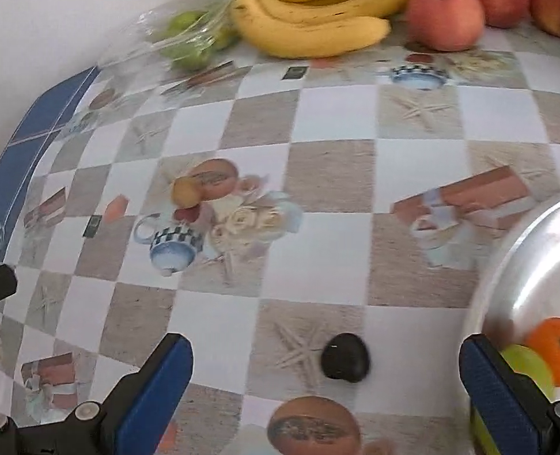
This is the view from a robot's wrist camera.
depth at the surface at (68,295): 28.3 cm
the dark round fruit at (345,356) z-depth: 16.8 cm
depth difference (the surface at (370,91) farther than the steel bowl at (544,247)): 11.1 cm
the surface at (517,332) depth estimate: 15.4 cm
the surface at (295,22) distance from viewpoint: 31.3 cm
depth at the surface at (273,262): 22.8 cm
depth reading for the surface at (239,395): 19.3 cm
